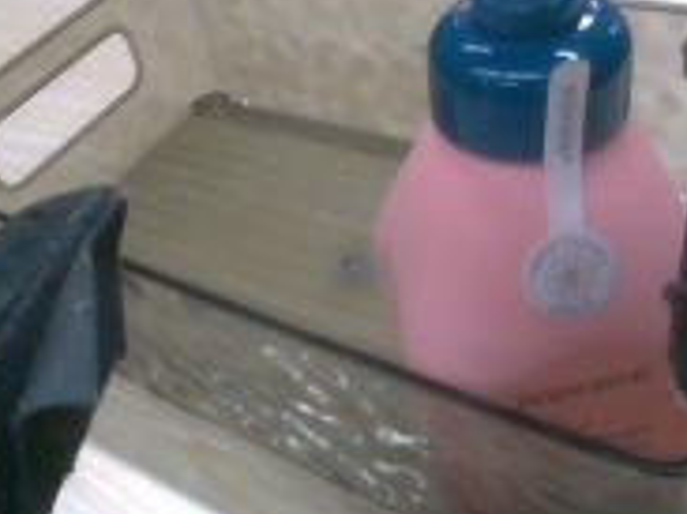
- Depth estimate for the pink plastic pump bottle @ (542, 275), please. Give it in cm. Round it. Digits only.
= 16
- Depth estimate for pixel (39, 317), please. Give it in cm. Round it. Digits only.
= 8
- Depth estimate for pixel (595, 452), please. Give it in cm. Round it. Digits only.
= 15
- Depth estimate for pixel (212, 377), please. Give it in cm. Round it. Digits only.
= 23
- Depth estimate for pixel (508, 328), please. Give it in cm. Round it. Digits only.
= 16
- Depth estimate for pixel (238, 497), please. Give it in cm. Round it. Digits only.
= 25
